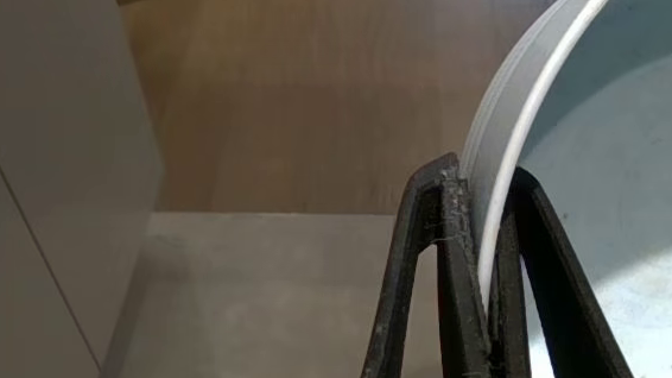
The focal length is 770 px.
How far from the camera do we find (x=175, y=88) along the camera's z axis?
144.1 centimetres

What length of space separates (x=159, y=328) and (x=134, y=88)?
1.069 ft

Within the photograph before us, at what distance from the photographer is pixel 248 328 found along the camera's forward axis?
1.079 meters

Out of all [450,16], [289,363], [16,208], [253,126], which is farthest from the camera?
[450,16]

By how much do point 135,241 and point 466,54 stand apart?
30.00 inches

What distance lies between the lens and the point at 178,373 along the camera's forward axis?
3.383 feet

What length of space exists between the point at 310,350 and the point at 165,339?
0.198 m

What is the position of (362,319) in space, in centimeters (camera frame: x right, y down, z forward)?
(3.7, 18.2, 107.5)

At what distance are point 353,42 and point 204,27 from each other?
0.294m

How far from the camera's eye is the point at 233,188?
1267 mm

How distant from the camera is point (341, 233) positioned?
119.2 centimetres

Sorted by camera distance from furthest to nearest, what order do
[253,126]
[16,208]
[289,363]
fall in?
[253,126] > [289,363] > [16,208]

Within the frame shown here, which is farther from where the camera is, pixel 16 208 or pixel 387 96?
pixel 387 96

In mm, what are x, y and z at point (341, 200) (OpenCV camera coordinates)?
(9, 20, 1241)

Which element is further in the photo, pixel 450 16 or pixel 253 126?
pixel 450 16

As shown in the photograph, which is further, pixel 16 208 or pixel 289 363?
pixel 289 363

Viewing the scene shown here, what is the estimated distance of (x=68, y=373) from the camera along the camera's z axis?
841mm

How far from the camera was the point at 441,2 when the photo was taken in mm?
1618

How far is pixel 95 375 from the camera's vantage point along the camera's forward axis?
0.901 meters

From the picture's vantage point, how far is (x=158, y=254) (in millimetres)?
1175

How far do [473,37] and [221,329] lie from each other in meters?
0.796

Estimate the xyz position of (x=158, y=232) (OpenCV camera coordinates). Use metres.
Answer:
(-0.269, 0.068, 1.206)

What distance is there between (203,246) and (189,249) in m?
0.021
